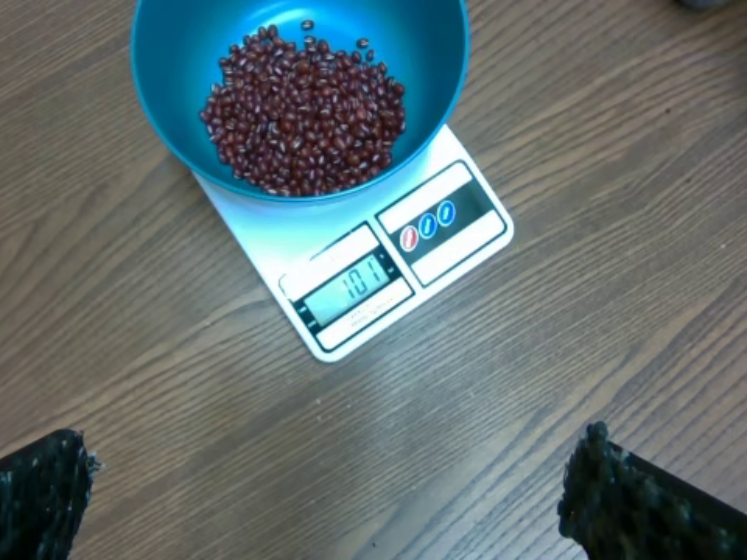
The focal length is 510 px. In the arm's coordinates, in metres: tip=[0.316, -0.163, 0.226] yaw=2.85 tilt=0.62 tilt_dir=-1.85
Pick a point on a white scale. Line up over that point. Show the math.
White scale: at (357, 255)
Going straight down, the gripper lands at: (338, 394)
Offset right in the picture ~ 0.010 m
Offset up in the picture ~ 0.085 m
Picture right, in the arm's axes = (cos(yaw), sin(yaw)) = (cos(2.85), sin(2.85)) = (-0.958, 0.287)
Picture up, in the arm's axes = (-sin(yaw), cos(yaw)) = (-0.287, -0.958)
Move = offset right * picture right + offset up * picture up = 0.010 * (-0.958, 0.287) + 0.085 * (-0.287, -0.958) = (-0.034, -0.079) m
Goal = tip + move = (0.316, -0.163) + (-0.034, -0.079) = (0.282, -0.242) m
Length of the move = sqrt((-0.034)**2 + (-0.079)**2) = 0.086 m
Lined up already (within 0.02 m)? 0.086 >= 0.02, so no
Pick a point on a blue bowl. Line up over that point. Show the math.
Blue bowl: at (416, 30)
Going straight down, the gripper lands at: (338, 394)
Offset right in the picture ~ 0.043 m
Offset up in the picture ~ 0.210 m
Picture right, in the arm's axes = (cos(yaw), sin(yaw)) = (cos(2.85), sin(2.85)) = (-0.958, 0.287)
Picture up, in the arm's axes = (-sin(yaw), cos(yaw)) = (-0.287, -0.958)
Move = offset right * picture right + offset up * picture up = 0.043 * (-0.958, 0.287) + 0.210 * (-0.287, -0.958) = (-0.101, -0.189) m
Goal = tip + move = (0.316, -0.163) + (-0.101, -0.189) = (0.215, -0.352) m
Length of the move = sqrt((-0.101)**2 + (-0.189)**2) = 0.214 m
Lined up already (within 0.02 m)? 0.214 >= 0.02, so no
